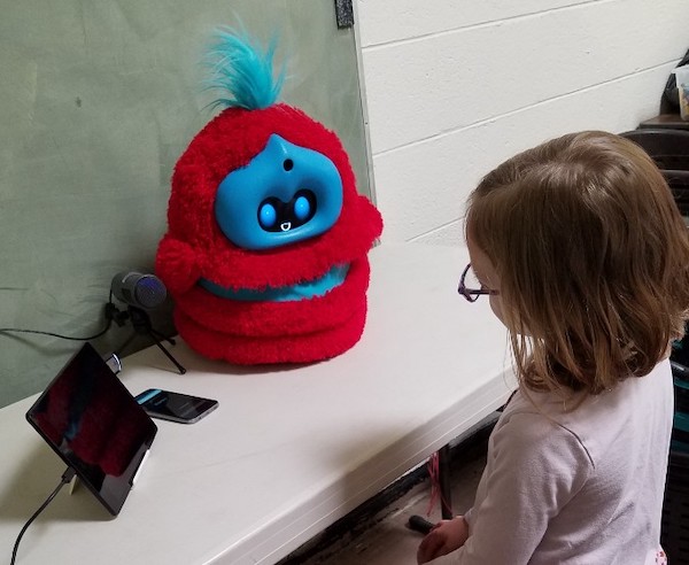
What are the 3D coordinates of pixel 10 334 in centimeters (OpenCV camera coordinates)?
(-47, 7, 106)

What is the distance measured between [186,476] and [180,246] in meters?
0.33

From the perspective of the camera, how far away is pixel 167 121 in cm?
117

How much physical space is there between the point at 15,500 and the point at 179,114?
63cm

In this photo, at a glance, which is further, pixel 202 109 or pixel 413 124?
pixel 413 124

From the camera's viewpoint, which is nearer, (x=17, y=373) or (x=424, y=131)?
(x=17, y=373)

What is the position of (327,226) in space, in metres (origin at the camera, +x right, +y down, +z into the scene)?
(-0.02, -0.08, 1.04)

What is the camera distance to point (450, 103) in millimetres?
1651

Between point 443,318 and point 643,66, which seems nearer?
point 443,318

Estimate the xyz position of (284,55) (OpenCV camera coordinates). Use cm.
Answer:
(-11, -40, 131)

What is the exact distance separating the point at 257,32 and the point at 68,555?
0.88 m

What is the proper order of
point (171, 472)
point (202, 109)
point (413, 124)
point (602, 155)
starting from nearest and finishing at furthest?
point (602, 155) < point (171, 472) < point (202, 109) < point (413, 124)

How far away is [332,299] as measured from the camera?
1.04 meters

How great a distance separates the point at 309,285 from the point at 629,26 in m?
1.49

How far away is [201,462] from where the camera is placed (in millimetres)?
835

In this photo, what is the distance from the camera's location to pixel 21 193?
1.03 metres

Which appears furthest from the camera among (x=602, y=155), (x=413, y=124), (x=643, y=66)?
(x=643, y=66)

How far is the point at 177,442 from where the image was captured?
2.89 ft

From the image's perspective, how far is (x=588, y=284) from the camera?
0.67 meters

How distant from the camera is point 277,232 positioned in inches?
40.0

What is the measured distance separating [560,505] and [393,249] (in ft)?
2.57

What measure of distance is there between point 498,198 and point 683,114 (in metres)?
1.72

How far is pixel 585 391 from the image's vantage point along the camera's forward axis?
710mm
